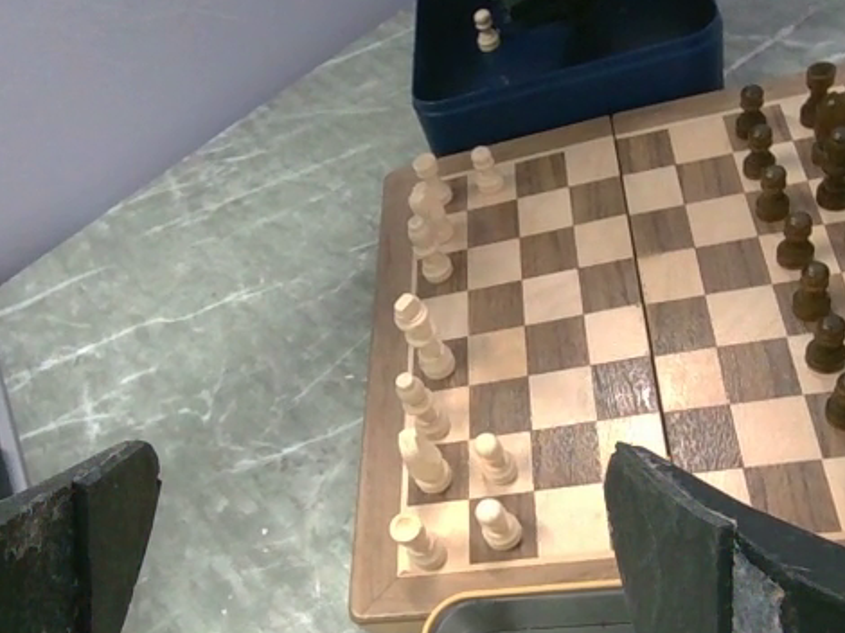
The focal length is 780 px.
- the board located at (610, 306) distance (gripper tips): 262 mm.
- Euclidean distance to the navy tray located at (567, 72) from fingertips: 364 mm.
